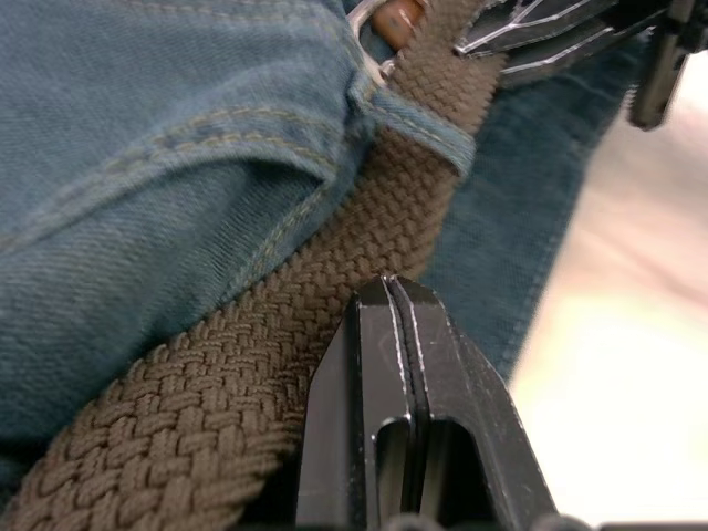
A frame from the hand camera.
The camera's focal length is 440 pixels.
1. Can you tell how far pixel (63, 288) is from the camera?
6.4cm
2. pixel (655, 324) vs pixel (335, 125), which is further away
pixel (655, 324)
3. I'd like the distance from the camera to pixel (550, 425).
12.4cm
